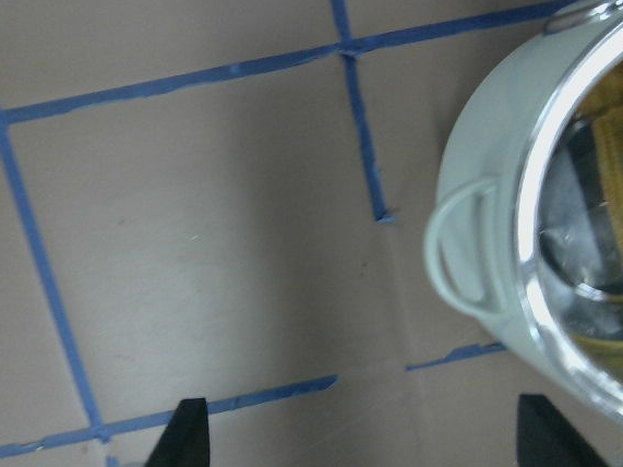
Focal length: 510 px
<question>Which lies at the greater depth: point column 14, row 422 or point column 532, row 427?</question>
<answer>point column 14, row 422</answer>
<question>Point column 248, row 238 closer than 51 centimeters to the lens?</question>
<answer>yes</answer>
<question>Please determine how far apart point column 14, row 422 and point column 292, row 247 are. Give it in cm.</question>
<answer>roughly 24.8 centimeters</answer>
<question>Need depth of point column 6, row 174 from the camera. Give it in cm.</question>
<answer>roughly 35.3 centimeters</answer>
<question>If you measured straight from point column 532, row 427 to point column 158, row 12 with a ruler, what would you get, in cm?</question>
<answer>roughly 32.8 centimeters</answer>
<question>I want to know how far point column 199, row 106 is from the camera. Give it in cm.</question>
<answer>roughly 34.9 centimeters</answer>
